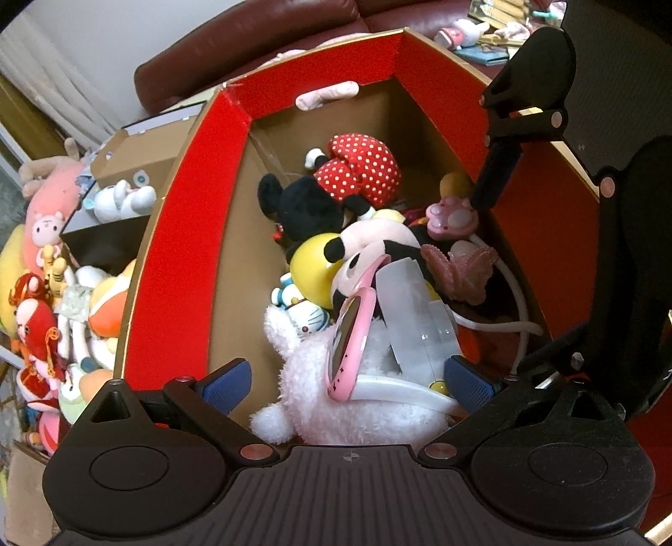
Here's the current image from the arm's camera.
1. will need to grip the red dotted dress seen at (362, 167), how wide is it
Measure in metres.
Roughly 0.103 metres.
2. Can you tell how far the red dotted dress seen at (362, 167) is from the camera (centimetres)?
Roughly 38.3 centimetres.
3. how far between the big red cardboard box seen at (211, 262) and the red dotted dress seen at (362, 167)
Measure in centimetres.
Roughly 22.9 centimetres.
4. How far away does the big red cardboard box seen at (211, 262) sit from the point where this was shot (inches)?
Roughly 10.1 inches.
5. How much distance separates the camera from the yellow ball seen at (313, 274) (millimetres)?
Roughly 356 millimetres.
